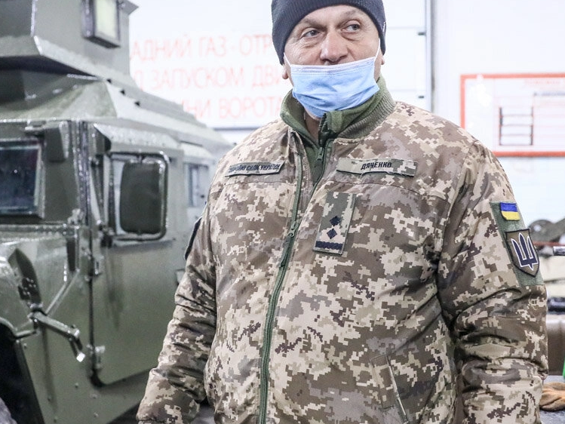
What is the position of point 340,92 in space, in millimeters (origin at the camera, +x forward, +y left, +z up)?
(1348, -117, 240)

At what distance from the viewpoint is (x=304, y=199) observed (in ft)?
4.35

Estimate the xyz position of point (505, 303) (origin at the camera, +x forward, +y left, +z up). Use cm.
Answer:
(118, -39, -16)

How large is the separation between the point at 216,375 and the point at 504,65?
5889 mm

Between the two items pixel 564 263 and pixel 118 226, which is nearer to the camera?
pixel 118 226

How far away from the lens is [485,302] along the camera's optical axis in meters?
1.19

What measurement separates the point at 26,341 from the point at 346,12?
184 centimetres

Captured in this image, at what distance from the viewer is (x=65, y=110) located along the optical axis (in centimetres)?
337

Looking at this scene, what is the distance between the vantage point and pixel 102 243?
3026mm

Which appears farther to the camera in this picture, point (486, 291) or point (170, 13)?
point (170, 13)

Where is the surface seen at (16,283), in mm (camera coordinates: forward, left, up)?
(2535, 1018, -273)

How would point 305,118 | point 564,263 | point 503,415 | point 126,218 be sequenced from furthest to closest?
point 564,263 → point 126,218 → point 305,118 → point 503,415

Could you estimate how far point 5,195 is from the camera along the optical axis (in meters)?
2.86

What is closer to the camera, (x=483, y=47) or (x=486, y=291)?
(x=486, y=291)

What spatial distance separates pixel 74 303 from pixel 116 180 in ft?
1.95

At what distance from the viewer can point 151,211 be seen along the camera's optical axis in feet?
9.05

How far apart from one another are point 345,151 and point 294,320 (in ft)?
1.15

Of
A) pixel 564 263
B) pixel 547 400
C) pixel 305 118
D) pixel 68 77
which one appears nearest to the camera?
pixel 305 118

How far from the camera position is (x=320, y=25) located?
1386 mm

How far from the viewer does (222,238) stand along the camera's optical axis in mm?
1395

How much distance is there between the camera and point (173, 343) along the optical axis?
149cm

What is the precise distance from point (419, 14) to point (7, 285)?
16.9 feet
